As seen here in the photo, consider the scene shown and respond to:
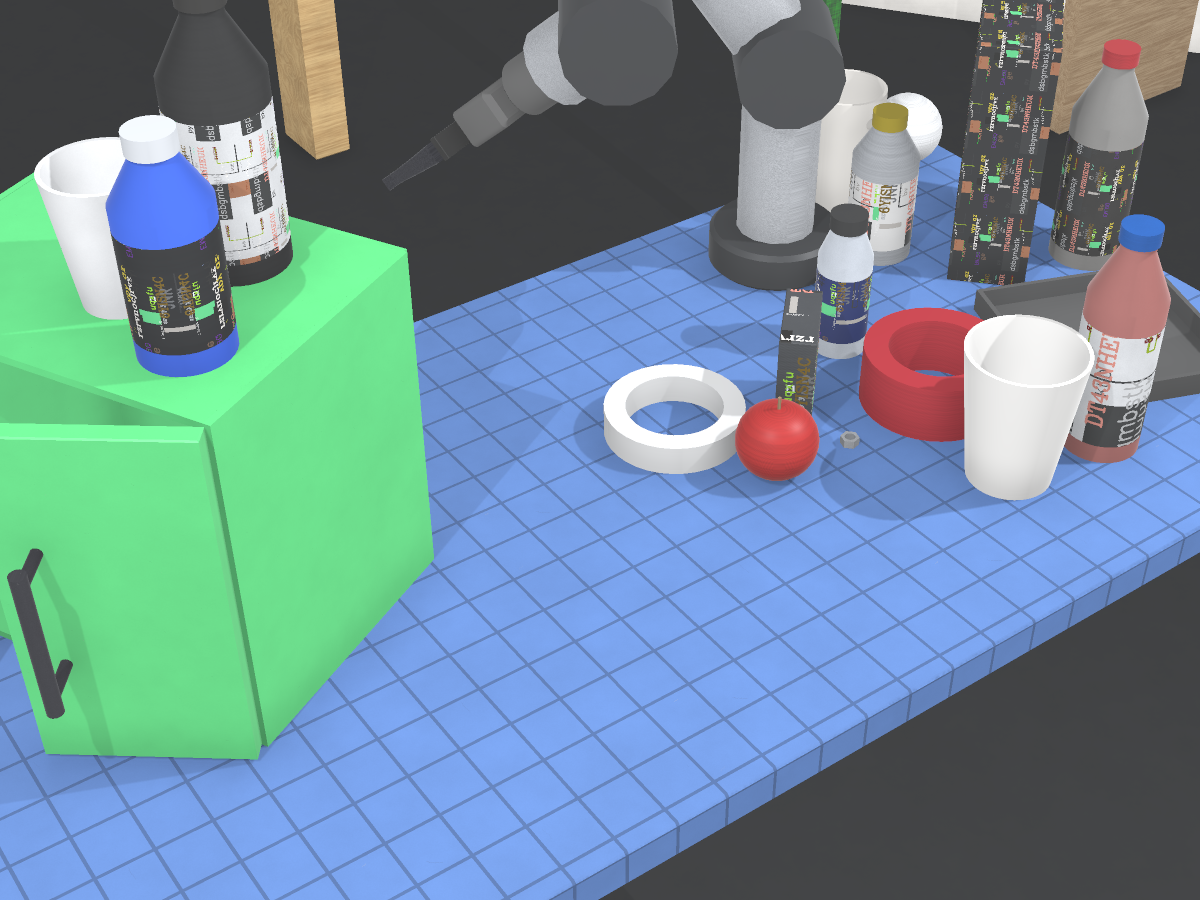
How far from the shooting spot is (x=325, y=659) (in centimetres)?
115.9

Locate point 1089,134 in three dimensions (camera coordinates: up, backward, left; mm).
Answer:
(264, -1483, -410)

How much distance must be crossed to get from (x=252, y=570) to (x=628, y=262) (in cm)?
62.2

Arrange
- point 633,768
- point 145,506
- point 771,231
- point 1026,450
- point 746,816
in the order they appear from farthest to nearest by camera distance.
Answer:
point 746,816 → point 771,231 → point 1026,450 → point 633,768 → point 145,506

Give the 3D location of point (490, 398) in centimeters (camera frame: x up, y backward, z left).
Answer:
(4.1, -141.5, 8.7)

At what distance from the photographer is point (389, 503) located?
1178 millimetres

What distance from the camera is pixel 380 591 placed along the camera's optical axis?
1.20m

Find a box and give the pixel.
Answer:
[1005, 139]

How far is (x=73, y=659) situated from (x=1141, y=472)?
2.560 feet

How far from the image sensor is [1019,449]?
127.2 cm

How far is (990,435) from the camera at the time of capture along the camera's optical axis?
1275 mm

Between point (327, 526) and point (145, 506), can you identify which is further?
point (327, 526)

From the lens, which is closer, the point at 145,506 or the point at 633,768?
the point at 145,506

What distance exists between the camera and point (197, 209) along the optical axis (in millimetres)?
951

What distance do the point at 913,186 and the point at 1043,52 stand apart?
173mm

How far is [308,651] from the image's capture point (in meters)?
1.14

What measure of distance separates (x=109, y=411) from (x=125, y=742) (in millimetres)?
313

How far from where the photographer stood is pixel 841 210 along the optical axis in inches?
55.02
